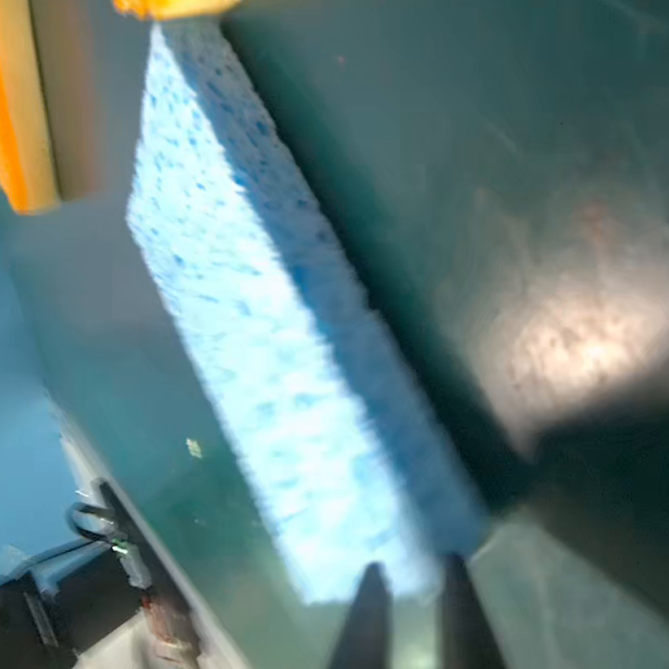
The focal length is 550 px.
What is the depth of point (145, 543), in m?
0.449
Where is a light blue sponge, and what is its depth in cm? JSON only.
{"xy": [343, 448], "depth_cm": 10.4}
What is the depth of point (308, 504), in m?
0.123
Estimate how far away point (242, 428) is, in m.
0.145
